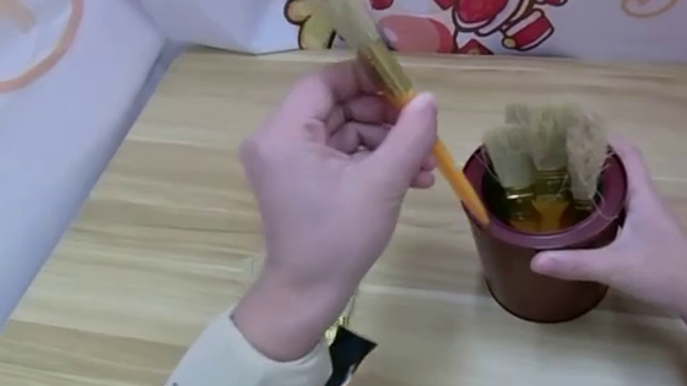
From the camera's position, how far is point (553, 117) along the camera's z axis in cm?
31.1

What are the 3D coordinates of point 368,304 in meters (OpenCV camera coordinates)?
(0.021, 0.101, 0.485)

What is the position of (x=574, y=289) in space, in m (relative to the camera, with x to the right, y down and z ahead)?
(0.166, 0.077, 0.401)

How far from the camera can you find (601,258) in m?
0.313

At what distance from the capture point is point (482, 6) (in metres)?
0.590

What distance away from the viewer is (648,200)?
0.322 m

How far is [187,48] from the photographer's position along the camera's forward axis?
2.480 ft

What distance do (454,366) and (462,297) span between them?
6.5 cm

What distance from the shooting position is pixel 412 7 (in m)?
0.599

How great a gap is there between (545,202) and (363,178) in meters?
0.151

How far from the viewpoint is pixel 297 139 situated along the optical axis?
25.4cm

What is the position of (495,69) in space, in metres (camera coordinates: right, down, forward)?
(0.154, -0.141, 0.601)

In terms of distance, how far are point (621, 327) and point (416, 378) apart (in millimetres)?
161

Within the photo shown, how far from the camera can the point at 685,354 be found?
0.374 m

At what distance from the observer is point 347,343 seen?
0.349 m
